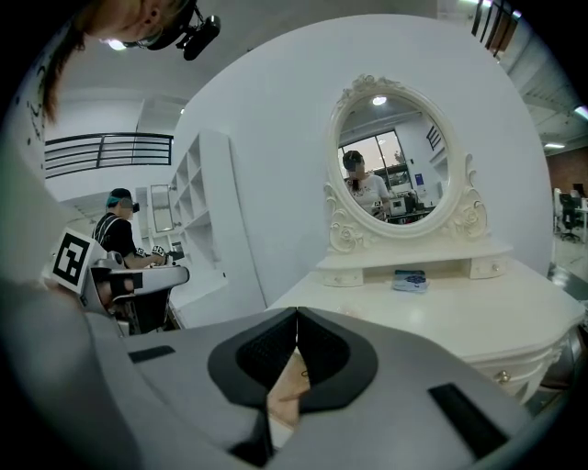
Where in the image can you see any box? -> (408, 279)
